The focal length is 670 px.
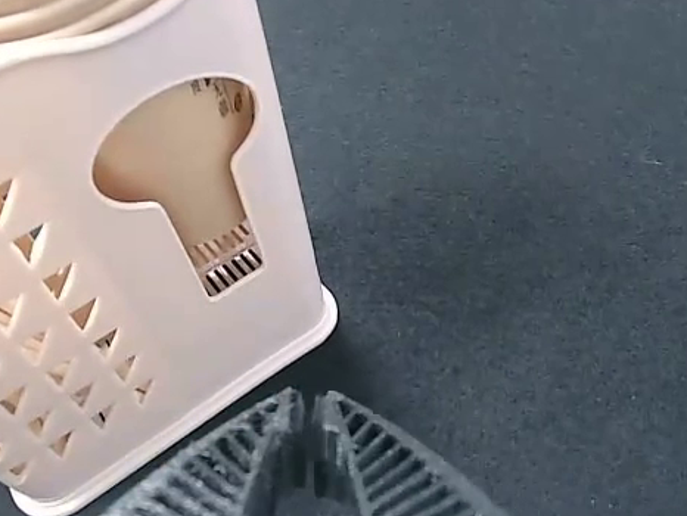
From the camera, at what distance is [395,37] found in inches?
14.57

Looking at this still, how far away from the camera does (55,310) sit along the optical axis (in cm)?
18.4

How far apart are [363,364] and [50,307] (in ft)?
0.369

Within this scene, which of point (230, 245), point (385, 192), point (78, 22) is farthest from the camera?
point (385, 192)

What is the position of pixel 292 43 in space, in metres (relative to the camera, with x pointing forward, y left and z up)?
(0.381, 0.029, 0.120)

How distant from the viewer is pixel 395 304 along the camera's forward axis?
10.36 inches

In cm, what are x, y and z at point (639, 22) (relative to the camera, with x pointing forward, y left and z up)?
(34.6, -14.9, 11.9)

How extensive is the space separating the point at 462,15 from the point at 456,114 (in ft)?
0.262

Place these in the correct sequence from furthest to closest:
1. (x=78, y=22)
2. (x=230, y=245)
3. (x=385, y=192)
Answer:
(x=385, y=192)
(x=230, y=245)
(x=78, y=22)

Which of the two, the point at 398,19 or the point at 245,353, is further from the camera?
the point at 398,19

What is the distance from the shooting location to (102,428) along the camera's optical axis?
0.724ft

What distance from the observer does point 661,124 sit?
301 millimetres

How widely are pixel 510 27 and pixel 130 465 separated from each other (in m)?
0.283

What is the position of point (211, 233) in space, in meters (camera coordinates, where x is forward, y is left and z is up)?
(0.207, 0.041, 0.007)

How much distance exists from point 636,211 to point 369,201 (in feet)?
0.361

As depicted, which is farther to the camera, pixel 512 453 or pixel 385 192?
pixel 385 192

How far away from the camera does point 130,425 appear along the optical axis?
0.227m

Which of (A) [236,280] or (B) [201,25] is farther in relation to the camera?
(A) [236,280]

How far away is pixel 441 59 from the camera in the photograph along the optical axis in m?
0.352

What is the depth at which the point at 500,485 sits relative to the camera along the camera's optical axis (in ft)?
0.699

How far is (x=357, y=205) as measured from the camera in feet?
0.979

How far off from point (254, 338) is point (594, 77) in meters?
0.210

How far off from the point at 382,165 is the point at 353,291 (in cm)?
7.1
